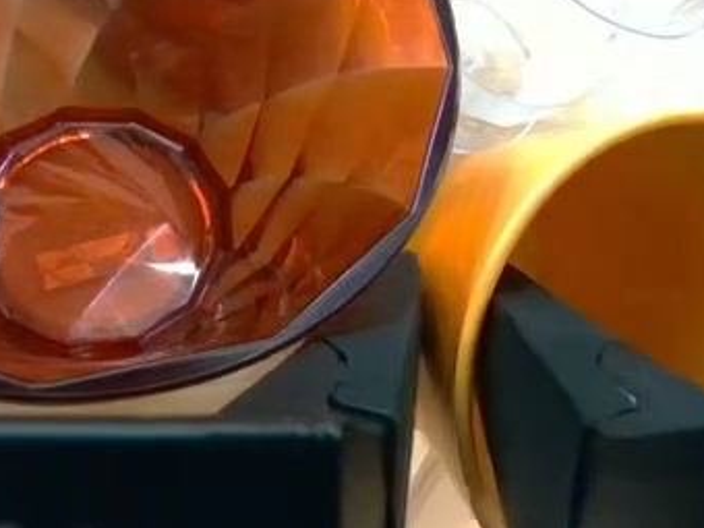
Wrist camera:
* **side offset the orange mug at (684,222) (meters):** 0.04 to the right
